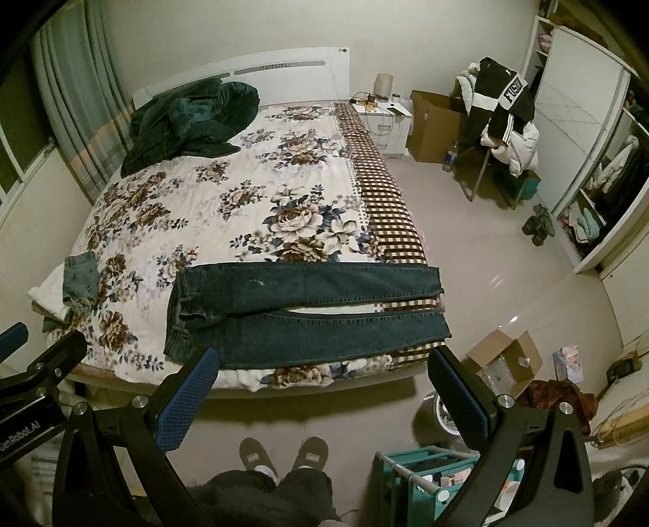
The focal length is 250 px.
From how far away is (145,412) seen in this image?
0.223 feet

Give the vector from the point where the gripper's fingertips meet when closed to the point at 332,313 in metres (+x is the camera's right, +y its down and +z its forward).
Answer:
(0.024, 0.079, 0.625)

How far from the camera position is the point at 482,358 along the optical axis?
95.9 cm

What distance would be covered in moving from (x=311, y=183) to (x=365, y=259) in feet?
1.452

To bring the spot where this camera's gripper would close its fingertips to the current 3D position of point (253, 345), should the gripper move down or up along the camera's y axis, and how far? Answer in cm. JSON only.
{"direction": "down", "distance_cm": 16.8}

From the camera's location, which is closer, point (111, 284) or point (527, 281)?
point (111, 284)

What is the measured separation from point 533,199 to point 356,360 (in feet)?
8.764

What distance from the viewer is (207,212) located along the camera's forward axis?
946mm

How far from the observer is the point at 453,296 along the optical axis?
1319mm

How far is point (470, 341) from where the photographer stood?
3.831 feet

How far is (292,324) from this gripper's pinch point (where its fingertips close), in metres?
0.625

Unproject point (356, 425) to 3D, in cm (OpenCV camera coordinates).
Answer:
(14.6, 67.2, 97.4)

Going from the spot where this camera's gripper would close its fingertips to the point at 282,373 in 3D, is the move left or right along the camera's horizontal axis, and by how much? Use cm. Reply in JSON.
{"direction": "left", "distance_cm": 11.8}

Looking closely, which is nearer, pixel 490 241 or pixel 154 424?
pixel 154 424

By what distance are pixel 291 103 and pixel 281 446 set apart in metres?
2.226

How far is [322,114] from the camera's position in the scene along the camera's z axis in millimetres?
1465

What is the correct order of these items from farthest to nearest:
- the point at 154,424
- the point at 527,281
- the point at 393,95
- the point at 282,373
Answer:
the point at 393,95 > the point at 527,281 > the point at 282,373 > the point at 154,424

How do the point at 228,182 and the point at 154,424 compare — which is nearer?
the point at 154,424

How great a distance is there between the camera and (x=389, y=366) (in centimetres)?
69.6

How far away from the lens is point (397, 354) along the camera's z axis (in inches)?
27.66

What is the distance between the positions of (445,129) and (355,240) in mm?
1628

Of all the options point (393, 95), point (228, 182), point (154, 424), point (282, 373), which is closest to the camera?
point (154, 424)

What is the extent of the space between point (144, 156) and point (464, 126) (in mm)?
2389

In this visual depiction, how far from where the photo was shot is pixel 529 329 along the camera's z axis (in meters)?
1.181

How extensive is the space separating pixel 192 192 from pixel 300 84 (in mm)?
1315

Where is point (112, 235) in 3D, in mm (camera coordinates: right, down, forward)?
(-1036, -197, 890)

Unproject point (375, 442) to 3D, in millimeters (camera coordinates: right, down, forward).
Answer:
(234, 752, 931)
